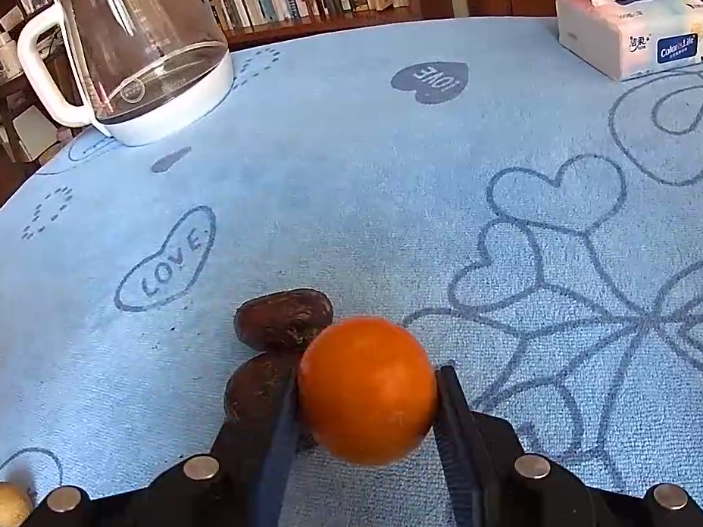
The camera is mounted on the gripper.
Prompt: What width must the gripper clear to close on the smaller orange seen at (365, 377), in mm?
Response: 34

Prompt: Tell me the distance from the viewpoint to the smaller orange seen at (365, 377). Give it in mm.
Response: 104

Prompt: Range to the tissue pack seen at (634, 22), in mm?
Response: 264

Prompt: what is distance between the smaller orange seen at (365, 377) and the tissue pack seen at (634, 22)
Give it in mm.
Response: 324

